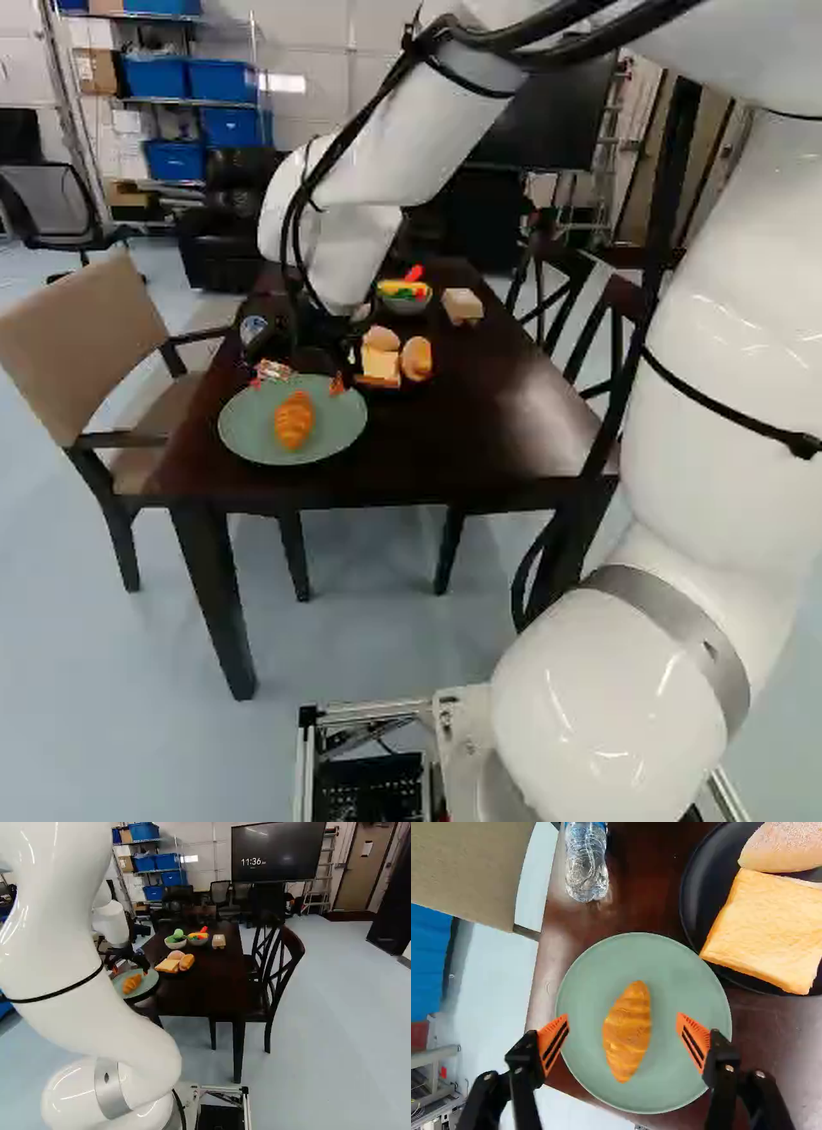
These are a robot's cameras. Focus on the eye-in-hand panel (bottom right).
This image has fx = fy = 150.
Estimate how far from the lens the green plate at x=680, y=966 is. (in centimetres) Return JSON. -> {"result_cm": 20.9}
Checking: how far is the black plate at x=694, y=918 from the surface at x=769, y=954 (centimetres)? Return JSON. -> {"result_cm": 9.6}
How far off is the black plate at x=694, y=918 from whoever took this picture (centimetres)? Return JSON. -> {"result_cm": 21.2}
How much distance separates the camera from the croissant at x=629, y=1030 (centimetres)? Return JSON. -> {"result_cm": 19.9}
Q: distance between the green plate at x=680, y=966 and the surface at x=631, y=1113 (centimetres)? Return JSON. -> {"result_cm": 23.5}
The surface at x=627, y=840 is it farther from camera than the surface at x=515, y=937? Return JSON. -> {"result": false}
